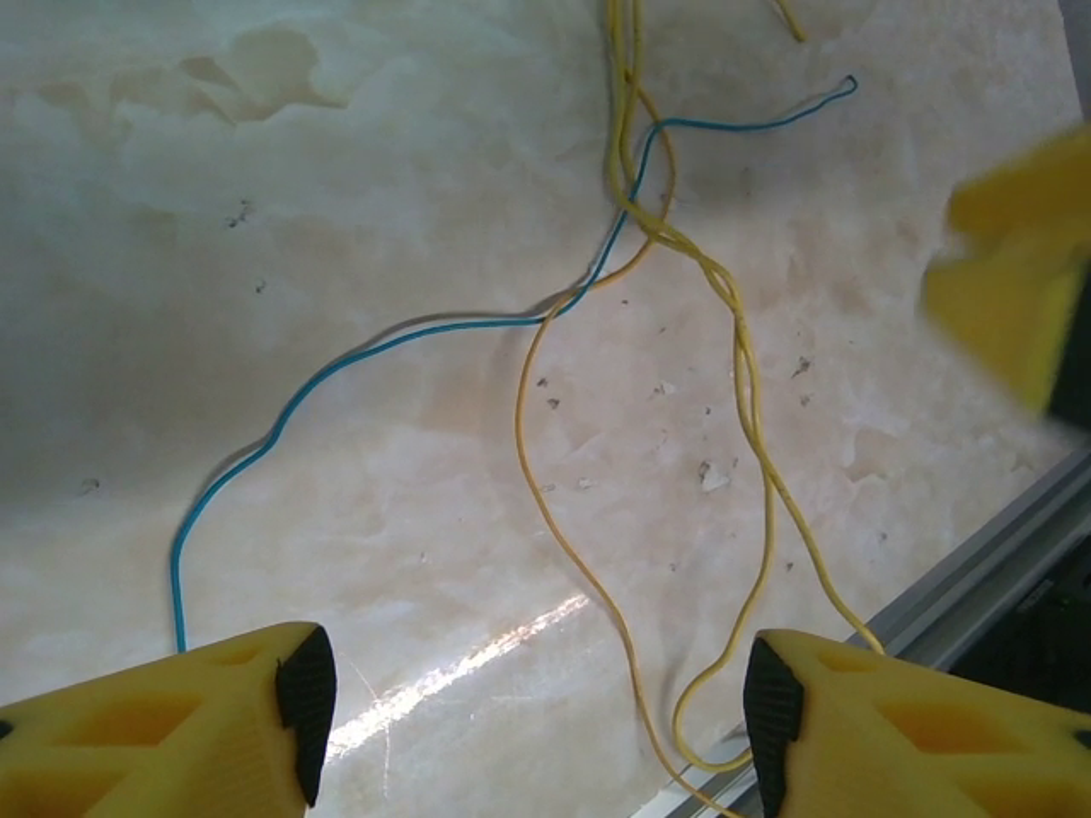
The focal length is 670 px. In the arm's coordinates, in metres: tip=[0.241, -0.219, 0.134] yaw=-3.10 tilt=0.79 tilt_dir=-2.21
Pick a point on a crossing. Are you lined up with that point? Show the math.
Crossing: pixel (600, 273)
Where the gripper would land if lowered vertically: (318, 576)
Gap right in the picture ≈ 0.101 m
Gap up in the picture ≈ 0.109 m
Picture right, in the arm's axes = (cos(yaw), sin(yaw)) = (cos(-3.10), sin(-3.10)) = (-0.999, -0.042)
Picture up, in the arm's axes = (-sin(yaw), cos(yaw)) = (0.042, -0.999)
Move = gap right × picture right + gap up × picture up = 0.101 × (-0.999, -0.042) + 0.109 × (0.042, -0.999) = (-0.096, -0.113) m
Goal = tip + move = (0.241, -0.219) + (-0.096, -0.113) = (0.145, -0.332) m
Distance to move = √((-0.096)² + (-0.113)²) = 0.148 m
Lined up (within 0.02 m)? 0.148 ≥ 0.02, so no
